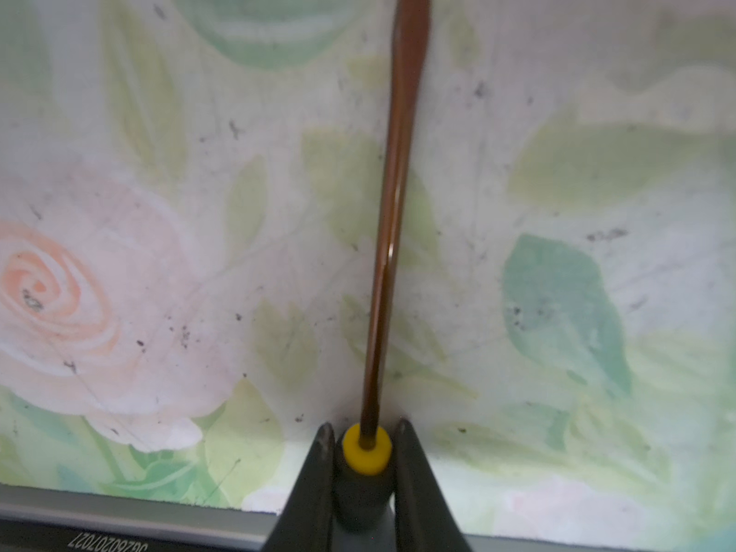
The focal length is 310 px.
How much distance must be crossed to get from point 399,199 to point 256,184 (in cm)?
3.3

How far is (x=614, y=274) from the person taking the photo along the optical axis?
67 millimetres

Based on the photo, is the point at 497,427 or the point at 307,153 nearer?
the point at 307,153

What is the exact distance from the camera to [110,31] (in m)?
0.062

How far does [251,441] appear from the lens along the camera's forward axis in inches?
4.34

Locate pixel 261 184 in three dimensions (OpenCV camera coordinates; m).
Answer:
(-0.025, -0.020, 0.071)

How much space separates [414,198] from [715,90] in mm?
53

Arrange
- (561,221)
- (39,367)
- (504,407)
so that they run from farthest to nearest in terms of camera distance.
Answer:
(39,367) > (504,407) > (561,221)

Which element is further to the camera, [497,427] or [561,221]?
[497,427]

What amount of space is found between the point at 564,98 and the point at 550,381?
6.2 centimetres

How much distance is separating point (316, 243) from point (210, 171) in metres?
0.029

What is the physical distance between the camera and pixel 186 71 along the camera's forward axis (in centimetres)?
6.3

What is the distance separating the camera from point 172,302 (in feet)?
0.294

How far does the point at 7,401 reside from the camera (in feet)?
0.409

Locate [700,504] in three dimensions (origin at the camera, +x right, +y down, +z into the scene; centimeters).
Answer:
(9.4, 6.0, 9.0)

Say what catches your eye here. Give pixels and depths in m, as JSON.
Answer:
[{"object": "screwdriver", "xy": [393, 191], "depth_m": 0.065}]

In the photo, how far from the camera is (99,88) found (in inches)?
2.65

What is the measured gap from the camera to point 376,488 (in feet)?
0.234
